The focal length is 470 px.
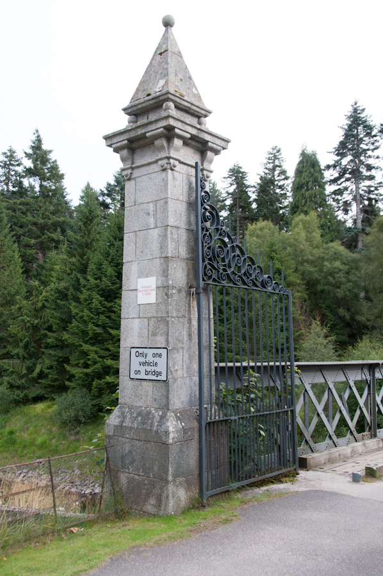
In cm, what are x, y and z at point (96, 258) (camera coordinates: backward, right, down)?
(-2289, -462, -145)

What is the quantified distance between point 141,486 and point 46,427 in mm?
19435

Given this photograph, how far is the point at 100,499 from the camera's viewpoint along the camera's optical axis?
5.13 m

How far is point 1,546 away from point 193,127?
447 cm

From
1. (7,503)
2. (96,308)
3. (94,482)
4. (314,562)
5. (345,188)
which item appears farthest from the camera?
(345,188)

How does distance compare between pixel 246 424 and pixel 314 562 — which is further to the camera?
pixel 246 424

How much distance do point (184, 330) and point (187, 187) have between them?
162 cm

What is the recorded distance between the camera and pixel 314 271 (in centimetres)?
3566

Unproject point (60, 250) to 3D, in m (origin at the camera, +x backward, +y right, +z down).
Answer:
(-38.78, -10.79, -3.09)

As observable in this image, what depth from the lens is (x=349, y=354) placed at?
25.8 m

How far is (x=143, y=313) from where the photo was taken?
5.13 meters

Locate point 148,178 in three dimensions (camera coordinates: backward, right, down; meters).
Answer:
(-5.32, -0.48, -1.23)

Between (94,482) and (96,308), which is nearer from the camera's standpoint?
(94,482)

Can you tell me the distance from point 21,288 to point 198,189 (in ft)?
95.1

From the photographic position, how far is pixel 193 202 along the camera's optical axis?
17.6ft

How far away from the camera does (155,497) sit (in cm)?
463

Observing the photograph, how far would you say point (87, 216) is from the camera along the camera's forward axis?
26.9 metres

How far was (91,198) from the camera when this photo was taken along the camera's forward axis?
90.1 ft

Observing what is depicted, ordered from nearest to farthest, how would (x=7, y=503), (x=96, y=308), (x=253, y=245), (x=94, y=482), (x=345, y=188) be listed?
(x=7, y=503) → (x=94, y=482) → (x=96, y=308) → (x=253, y=245) → (x=345, y=188)

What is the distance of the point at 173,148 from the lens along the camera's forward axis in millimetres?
5164

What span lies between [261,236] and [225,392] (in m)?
33.2

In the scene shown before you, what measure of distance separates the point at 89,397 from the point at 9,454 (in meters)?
4.25

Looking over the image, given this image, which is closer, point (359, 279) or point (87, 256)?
point (87, 256)
